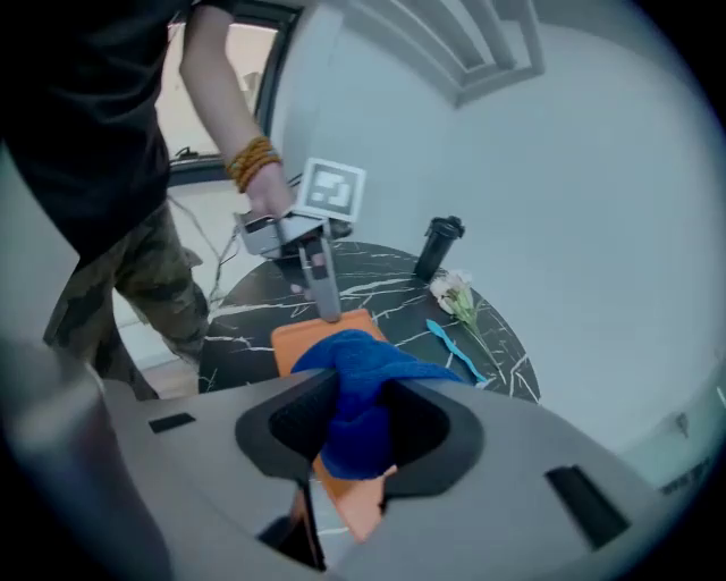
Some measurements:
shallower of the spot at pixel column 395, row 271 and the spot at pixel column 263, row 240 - the spot at pixel column 263, row 240
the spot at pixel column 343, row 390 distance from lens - 9.7 cm
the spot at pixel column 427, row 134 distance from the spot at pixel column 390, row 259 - 70.6 cm
